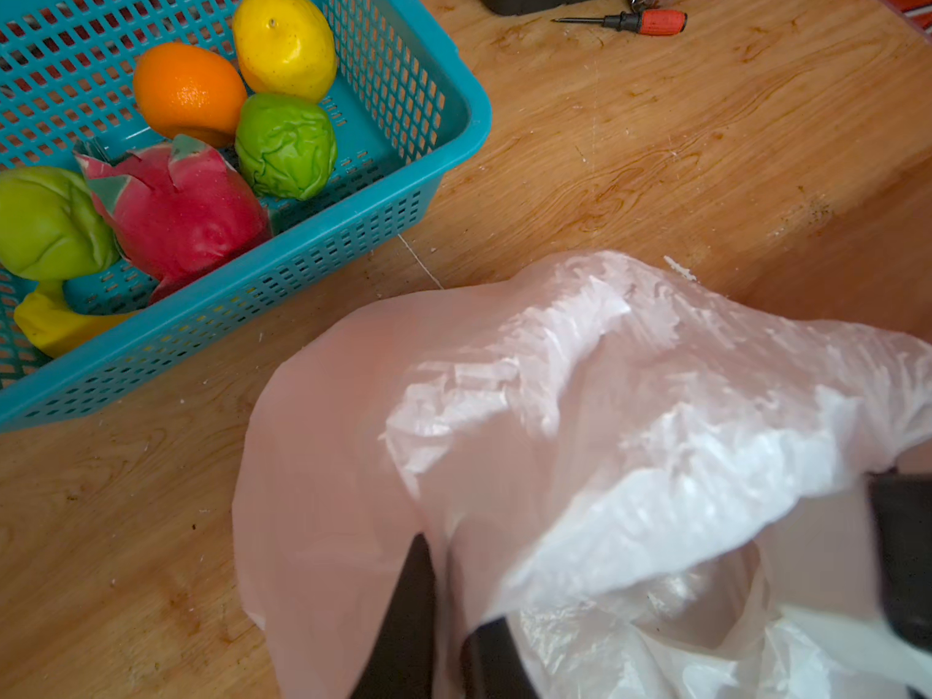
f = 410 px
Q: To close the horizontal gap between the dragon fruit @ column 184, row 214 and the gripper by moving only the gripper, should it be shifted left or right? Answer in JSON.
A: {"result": "left"}
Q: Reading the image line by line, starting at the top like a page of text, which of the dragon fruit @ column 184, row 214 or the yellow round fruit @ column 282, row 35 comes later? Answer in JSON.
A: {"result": "the dragon fruit"}
